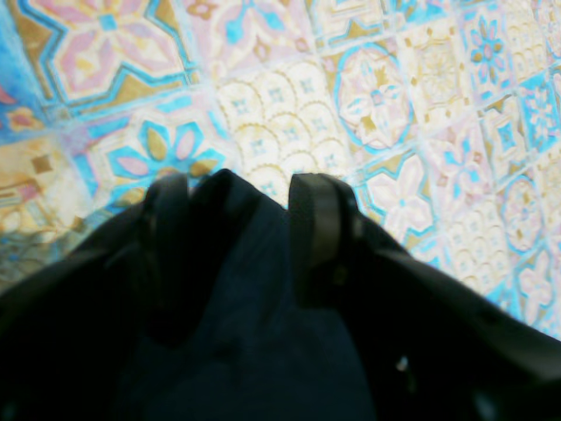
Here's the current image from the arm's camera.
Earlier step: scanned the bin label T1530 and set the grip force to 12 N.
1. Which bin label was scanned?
The scanned bin label was T1530.
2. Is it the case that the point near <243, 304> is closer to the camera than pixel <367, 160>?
yes
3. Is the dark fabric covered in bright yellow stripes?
No, the dark fabric looks plain, with no yellow stripes.
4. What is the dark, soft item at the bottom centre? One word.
Cloth
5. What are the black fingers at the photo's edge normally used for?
They are used for gripping and picking up objects.
